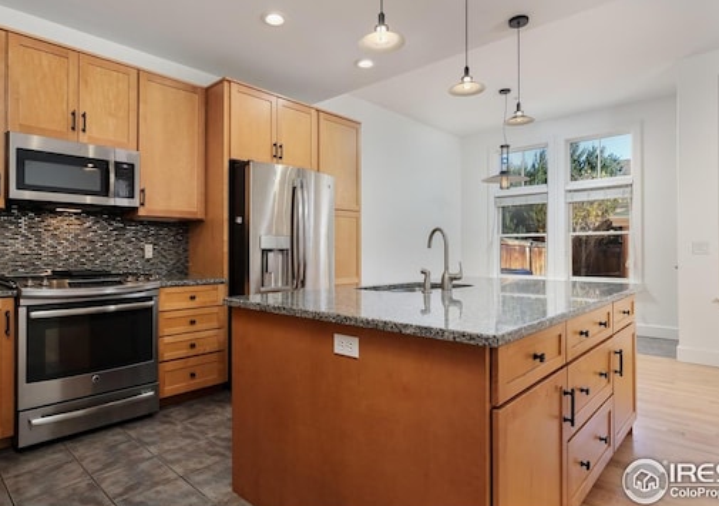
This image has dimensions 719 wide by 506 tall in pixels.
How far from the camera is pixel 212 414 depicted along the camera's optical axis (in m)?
2.97

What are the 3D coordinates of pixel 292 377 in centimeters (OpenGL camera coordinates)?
(-25, -46, -170)

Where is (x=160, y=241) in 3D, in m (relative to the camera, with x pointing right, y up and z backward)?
(-1.60, 0.10, -3.53)

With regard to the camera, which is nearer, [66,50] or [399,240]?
[66,50]

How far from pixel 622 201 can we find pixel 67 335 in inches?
237

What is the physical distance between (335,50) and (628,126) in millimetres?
4227

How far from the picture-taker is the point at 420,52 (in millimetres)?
3262

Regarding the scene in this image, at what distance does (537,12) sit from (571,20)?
0.85 metres

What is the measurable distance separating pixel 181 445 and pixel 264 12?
102 inches

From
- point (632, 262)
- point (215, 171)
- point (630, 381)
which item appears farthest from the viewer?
point (632, 262)

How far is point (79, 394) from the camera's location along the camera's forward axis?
2.57 metres

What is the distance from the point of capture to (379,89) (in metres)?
4.95

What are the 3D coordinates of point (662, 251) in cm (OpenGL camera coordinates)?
(356, 3, -545)

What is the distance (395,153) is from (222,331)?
11.3ft

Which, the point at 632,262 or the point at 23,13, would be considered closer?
the point at 23,13

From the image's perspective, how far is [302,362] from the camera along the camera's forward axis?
1666mm

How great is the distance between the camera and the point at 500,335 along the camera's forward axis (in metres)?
1.19

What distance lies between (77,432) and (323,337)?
1.90 meters

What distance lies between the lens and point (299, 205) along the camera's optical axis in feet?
11.8

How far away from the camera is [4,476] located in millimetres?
2125

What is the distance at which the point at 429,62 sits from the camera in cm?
346

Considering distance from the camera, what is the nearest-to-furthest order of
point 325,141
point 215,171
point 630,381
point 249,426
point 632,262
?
point 249,426 → point 630,381 → point 215,171 → point 325,141 → point 632,262

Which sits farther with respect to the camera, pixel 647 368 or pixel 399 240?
pixel 399 240
